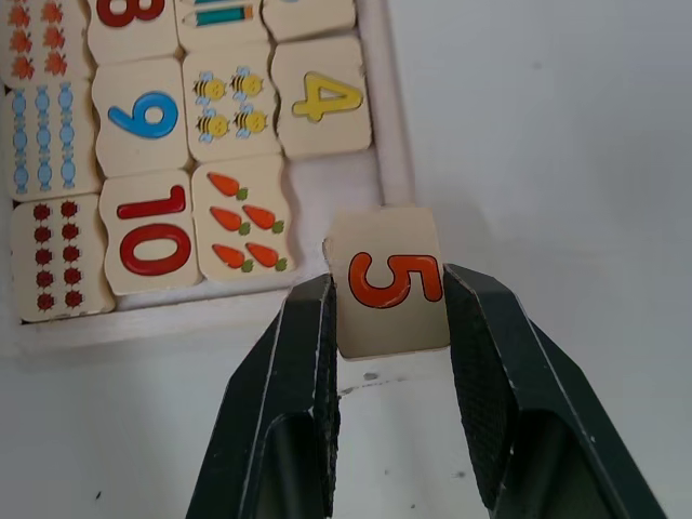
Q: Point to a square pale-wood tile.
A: (388, 282)
